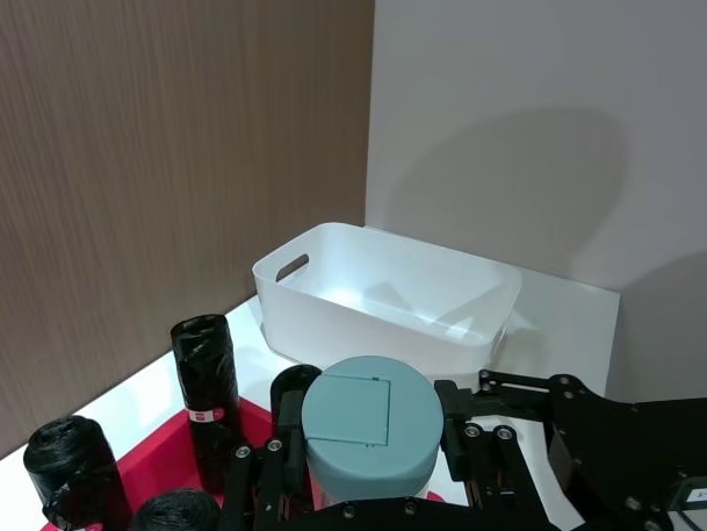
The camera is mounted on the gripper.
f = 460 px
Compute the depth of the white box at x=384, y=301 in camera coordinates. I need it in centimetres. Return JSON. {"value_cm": 69.7}
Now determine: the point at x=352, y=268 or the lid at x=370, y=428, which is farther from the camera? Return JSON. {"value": "point at x=352, y=268"}
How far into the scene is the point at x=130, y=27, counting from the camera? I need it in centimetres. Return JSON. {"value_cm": 43.9}
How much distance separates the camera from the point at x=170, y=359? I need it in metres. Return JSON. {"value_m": 0.590}
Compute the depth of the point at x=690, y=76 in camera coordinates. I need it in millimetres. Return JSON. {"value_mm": 588}
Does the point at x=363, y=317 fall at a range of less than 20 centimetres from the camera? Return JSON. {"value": false}
